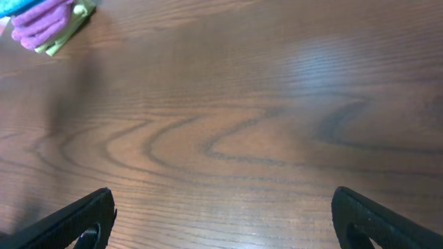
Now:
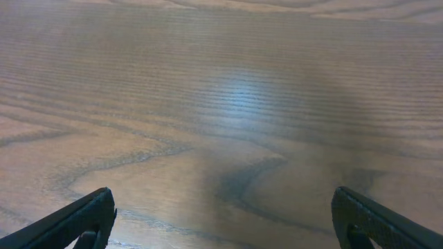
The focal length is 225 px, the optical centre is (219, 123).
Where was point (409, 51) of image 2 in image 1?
out of view
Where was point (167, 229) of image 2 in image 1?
[280, 165]
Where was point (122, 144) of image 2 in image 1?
[235, 116]
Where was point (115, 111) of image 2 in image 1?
[223, 96]
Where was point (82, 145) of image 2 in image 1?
[209, 123]
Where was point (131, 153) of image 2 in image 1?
[243, 121]
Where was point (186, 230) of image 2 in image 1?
[294, 164]
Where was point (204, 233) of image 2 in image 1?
[308, 164]
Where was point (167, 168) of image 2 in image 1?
[271, 126]
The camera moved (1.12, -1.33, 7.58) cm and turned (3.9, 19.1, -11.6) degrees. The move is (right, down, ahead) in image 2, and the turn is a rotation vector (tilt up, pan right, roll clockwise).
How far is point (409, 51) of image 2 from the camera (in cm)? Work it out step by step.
Same point in image 1: out of view, so can't triangulate
Depth ≈ 23.2 cm
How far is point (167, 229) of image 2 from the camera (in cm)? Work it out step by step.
Same point in image 1: (280, 165)
Lens distortion: small
Without the rotation = (280, 165) rotated by (-3.9, -19.1, 11.6) degrees = (193, 184)
Shift in y = 184 - 229 = -45 px
Pixels from centre = 184 - 123 = 61 px
Depth = (focal length × move down - pixels from centre × move ahead) / shift = (225 × (-1.33) - 61 × 7.58) / (-45) = (-299.25 - 462.38) / (-45) = -761.63 / (-45) = 16.9 cm
